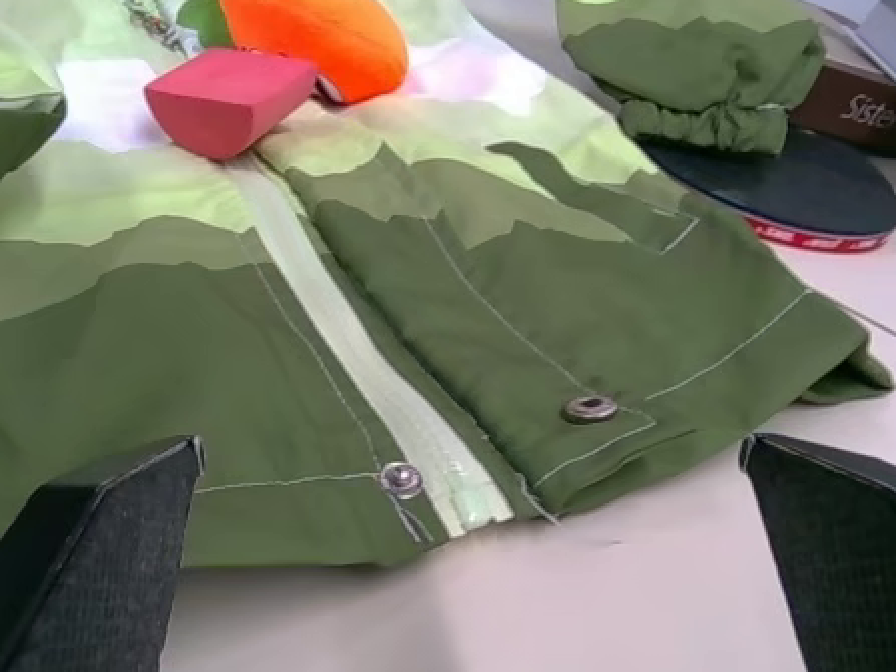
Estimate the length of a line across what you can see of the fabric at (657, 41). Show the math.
Physical span ≈ 13.5 cm
Edge pixels: (557, 8), (806, 91)
Span in the image = √((806 − 557)² + (91 − 8)²) = 262 px
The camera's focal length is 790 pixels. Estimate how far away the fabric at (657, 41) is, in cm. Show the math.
Depth = focal length × physical span ÷ span in the image = 790 × 13.5 ÷ 262 = 40.7 cm
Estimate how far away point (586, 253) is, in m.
0.270
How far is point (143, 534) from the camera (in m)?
0.082
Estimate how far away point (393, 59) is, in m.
0.364
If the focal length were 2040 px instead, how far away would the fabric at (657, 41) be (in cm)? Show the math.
Depth = focal length × physical span ÷ span in the image = 2040 × 13.5 ÷ 262 = 105.1 cm
